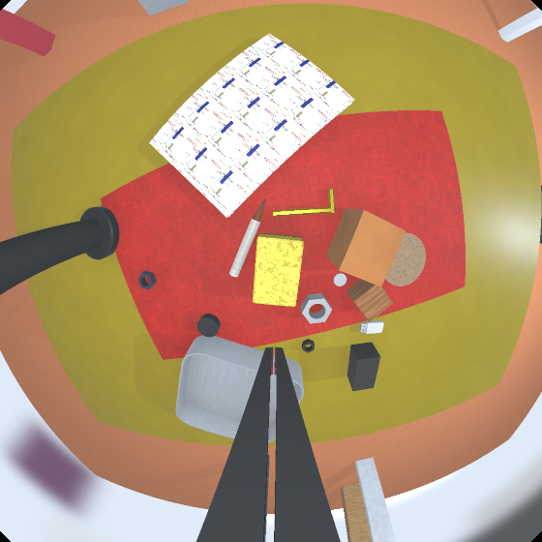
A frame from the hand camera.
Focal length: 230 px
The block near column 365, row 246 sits 245 millimeters from the camera.
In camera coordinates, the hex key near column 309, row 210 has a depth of 302 millimeters.
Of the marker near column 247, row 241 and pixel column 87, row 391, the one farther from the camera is pixel column 87, row 391.
